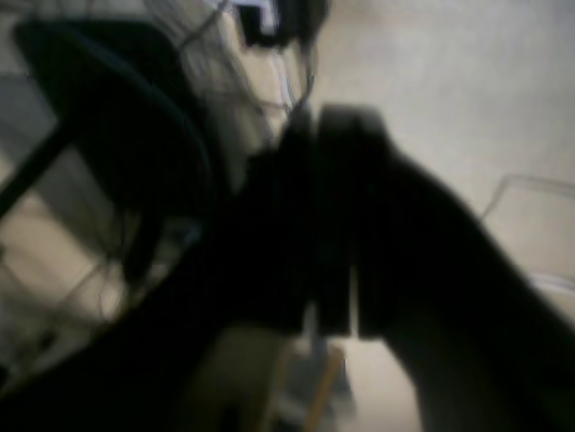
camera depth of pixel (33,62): 43.0 cm
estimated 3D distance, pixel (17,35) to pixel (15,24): 1.1 cm
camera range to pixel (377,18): 30.1 cm
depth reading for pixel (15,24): 40.8 cm
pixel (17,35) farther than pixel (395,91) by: 8.6 cm
